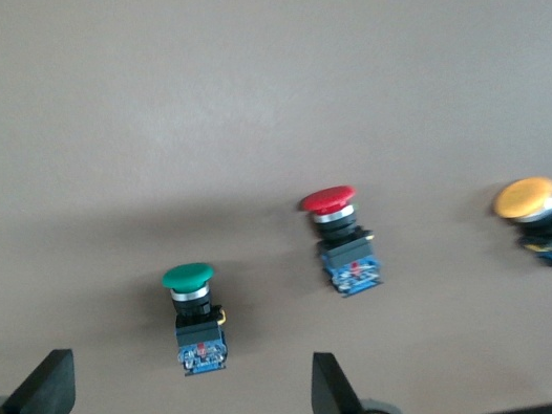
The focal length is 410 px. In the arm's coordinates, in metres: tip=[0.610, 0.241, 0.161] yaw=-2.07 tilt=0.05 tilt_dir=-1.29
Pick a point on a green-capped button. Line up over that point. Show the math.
Green-capped button: at (185, 279)
Where the gripper would land: (201, 280)
Error right in the image ~ -0.012 m
Error up in the image ~ 0.000 m
Image right, in the arm's axes = (cos(yaw), sin(yaw)) = (cos(-2.07), sin(-2.07)) = (-0.479, -0.878)
Image up, in the arm's axes = (-sin(yaw), cos(yaw)) = (0.878, -0.479)
Move = error right * image right + error up * image up = -0.012 * (-0.479, -0.878) + 0.000 * (0.878, -0.479) = (0.006, 0.011) m
Target = tip + move = (0.610, 0.241) + (0.006, 0.011) = (0.616, 0.252) m
Distance to move = sqrt(0.006**2 + 0.011**2) = 0.013 m
Lined up before the move (within 0.02 m)? 0.013 < 0.02, so yes
